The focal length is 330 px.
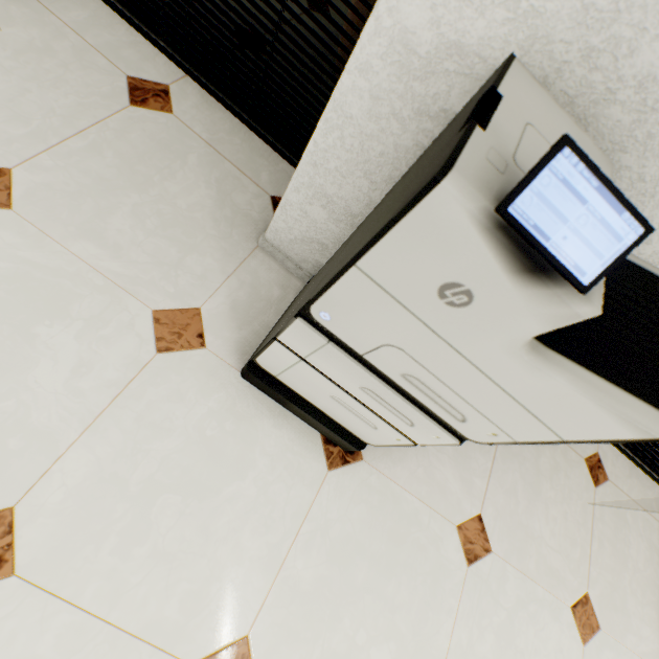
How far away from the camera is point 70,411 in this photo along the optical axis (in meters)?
0.99

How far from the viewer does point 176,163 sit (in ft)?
4.56

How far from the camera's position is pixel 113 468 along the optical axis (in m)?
0.99

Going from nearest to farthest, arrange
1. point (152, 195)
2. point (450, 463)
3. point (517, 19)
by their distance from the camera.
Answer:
point (517, 19), point (152, 195), point (450, 463)

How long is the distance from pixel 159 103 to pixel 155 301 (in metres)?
0.92

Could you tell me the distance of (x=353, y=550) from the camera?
3.99ft

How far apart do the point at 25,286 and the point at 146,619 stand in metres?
1.04

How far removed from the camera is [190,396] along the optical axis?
3.75 ft

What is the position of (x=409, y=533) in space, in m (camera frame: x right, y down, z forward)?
(0.32, 0.81, 1.33)

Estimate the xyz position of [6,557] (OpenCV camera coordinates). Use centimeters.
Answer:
(-82, 58, 84)

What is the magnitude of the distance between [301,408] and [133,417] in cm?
54

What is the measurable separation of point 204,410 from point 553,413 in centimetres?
100

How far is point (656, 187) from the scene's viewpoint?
2.21 feet

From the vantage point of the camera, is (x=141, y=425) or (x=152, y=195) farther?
(x=152, y=195)

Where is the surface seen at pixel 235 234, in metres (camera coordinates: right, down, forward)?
(-0.39, -0.40, 1.41)

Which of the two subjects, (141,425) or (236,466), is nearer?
(141,425)

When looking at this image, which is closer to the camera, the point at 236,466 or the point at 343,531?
the point at 236,466

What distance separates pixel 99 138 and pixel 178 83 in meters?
0.49

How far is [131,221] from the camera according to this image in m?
1.24

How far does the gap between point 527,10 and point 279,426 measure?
124cm

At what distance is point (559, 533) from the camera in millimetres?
1674

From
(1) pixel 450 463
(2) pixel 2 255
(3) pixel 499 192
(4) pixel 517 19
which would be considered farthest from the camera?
(1) pixel 450 463

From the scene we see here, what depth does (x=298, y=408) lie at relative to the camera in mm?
1188
